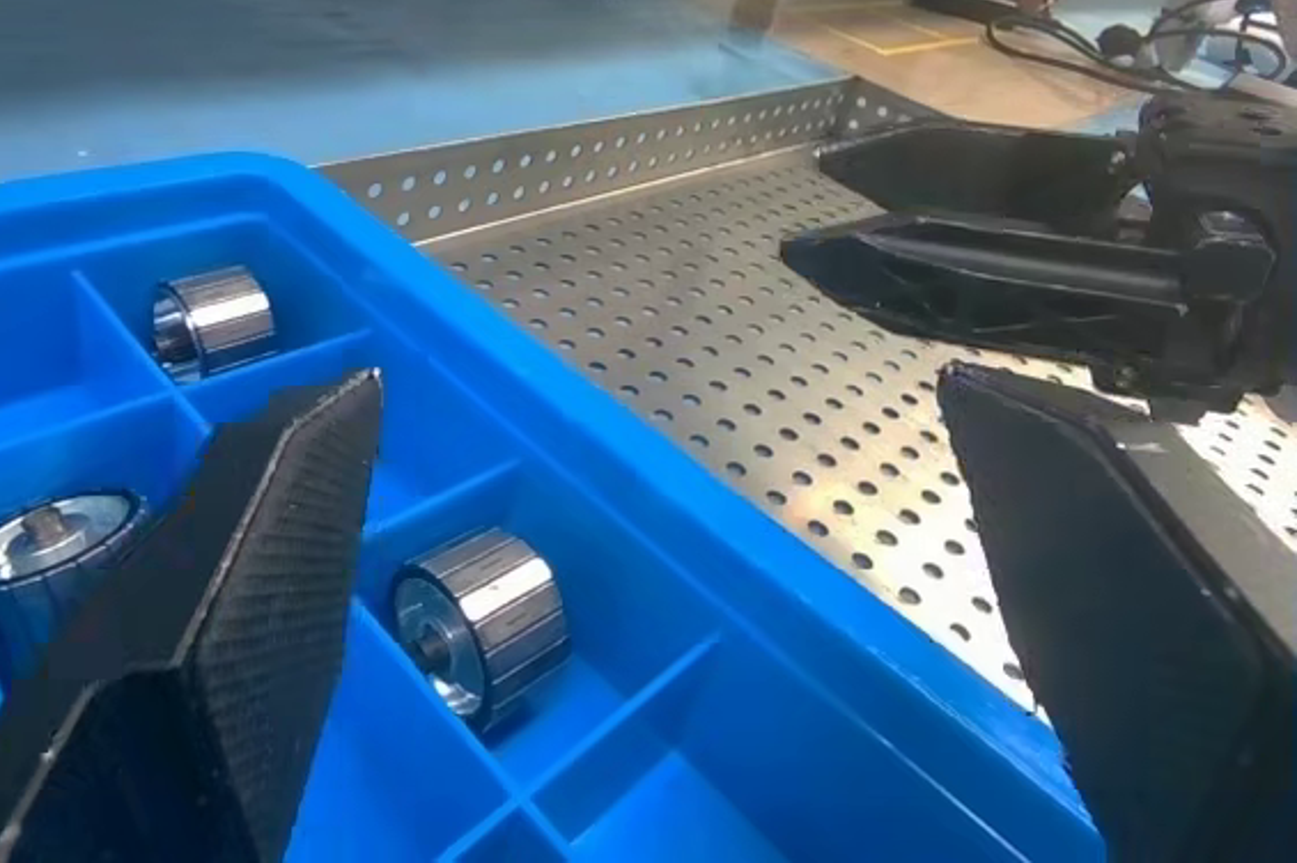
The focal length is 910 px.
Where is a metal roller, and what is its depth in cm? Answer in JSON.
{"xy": [478, 604], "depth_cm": 16.6}
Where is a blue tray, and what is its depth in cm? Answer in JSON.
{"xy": [742, 712], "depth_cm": 16.8}
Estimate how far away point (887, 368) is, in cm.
34.1
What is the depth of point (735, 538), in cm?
16.6
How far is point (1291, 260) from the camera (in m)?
0.17
